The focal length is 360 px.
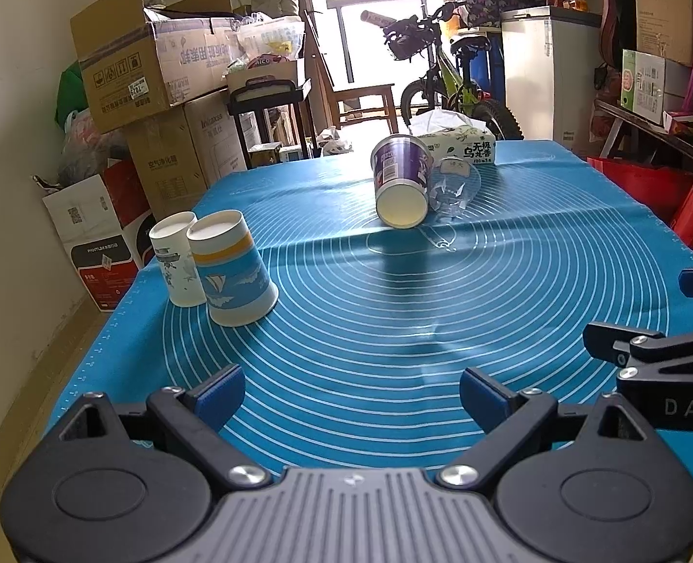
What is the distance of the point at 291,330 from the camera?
27.9 cm

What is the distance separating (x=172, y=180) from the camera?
852mm

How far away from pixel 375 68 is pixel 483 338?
2961mm

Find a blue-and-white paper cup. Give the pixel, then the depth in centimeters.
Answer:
(233, 267), 27.0 centimeters

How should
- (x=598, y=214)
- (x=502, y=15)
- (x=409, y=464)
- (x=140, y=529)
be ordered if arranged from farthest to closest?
(x=502, y=15) → (x=598, y=214) → (x=409, y=464) → (x=140, y=529)

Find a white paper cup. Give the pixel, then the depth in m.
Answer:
(177, 257), 0.299 m

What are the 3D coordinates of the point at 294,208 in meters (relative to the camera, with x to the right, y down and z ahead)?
(-0.068, -0.095, 0.463)

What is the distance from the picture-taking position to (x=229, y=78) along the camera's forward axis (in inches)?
30.35

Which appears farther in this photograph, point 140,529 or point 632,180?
point 632,180

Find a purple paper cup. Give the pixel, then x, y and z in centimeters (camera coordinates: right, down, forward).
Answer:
[399,179], at (5.2, -10.0, 34.4)

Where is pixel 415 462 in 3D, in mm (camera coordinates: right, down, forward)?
(37, 97, 174)

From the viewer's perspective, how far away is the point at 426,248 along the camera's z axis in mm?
340

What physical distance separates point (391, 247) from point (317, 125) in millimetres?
1771

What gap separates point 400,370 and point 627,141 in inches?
49.80

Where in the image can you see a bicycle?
(447, 79)

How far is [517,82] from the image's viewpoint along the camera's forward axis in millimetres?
1443

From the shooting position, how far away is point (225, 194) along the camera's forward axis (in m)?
0.559

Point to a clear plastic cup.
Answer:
(454, 187)

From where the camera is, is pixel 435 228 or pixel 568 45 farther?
pixel 568 45

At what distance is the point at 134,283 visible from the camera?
14.97 inches

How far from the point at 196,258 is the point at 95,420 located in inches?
8.11

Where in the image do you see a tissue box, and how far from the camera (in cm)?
(458, 146), 48.6 cm

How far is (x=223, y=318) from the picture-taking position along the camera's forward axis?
0.290m
